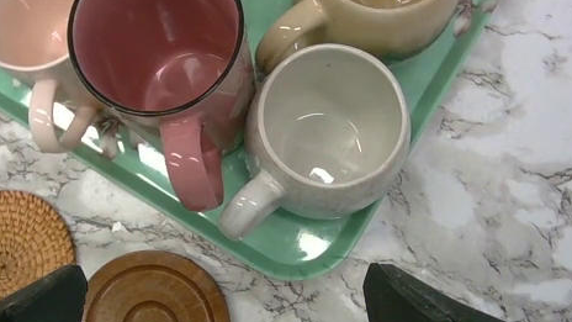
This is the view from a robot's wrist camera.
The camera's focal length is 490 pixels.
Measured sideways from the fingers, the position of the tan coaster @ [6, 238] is 16.4 centimeters to the left.
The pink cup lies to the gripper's left.
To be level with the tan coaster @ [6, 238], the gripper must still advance 13.0 centimeters.
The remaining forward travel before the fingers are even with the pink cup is 19.2 centimeters.
